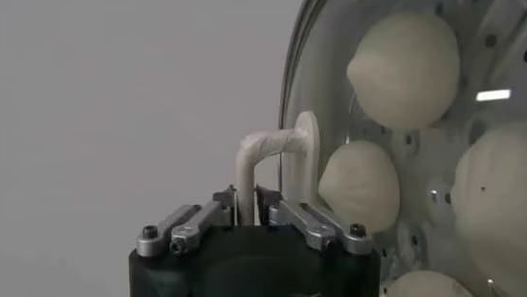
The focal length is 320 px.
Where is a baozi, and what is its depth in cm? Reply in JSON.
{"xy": [406, 69], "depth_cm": 19.8}
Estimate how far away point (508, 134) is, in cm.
13.3
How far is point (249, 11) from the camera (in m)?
0.515
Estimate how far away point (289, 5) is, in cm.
52.0
